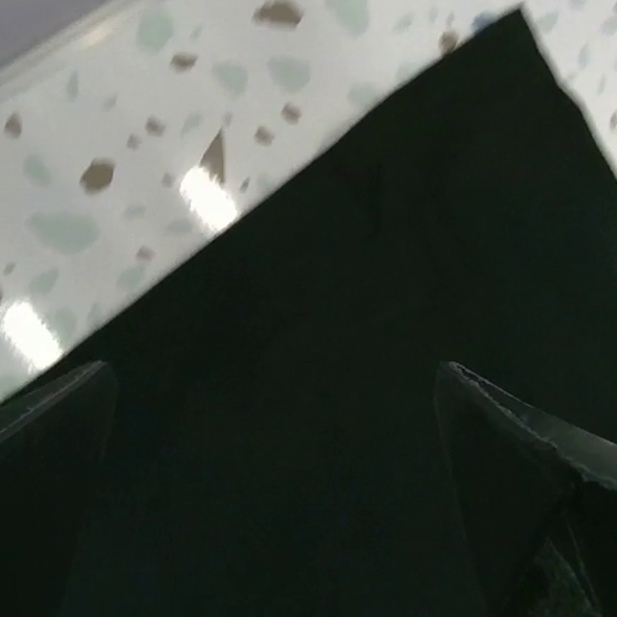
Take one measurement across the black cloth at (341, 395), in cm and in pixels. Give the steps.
Real size ≈ 24.1 cm
Edges: (241, 219), (446, 580)
Apparent size = √((446 − 241)² + (580 − 219)²) = 415 px
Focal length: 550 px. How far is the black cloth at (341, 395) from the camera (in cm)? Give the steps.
Distance from the camera = focal length × real size / apparent size = 550 × 24.1 / 415 = 31.9 cm
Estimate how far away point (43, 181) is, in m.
0.284
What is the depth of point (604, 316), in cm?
33.9
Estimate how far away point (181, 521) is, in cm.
29.4
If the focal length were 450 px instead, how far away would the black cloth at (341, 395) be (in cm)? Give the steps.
Distance from the camera = focal length × real size / apparent size = 450 × 24.1 / 415 = 26.1 cm
